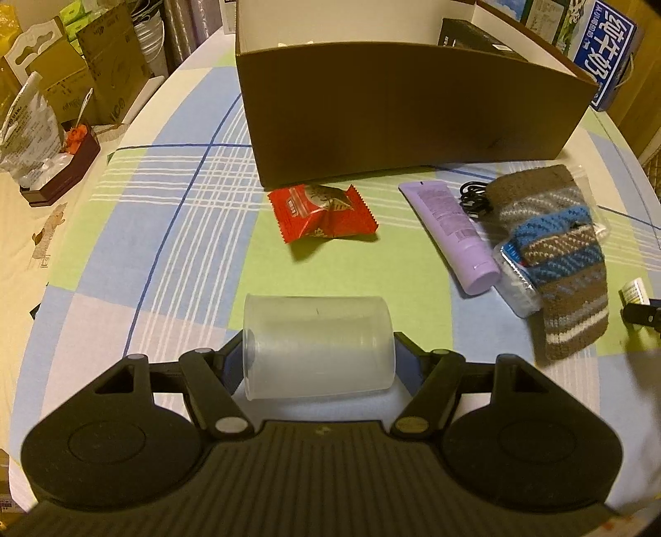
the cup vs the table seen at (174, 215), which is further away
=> The table.
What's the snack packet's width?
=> 3.7 centimeters.
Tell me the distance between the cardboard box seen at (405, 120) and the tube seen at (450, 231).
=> 8.6 centimeters.
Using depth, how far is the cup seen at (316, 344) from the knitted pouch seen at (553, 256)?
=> 16.0 centimeters.
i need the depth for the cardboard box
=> 20.1 centimeters.
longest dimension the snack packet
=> 6.6 centimeters.
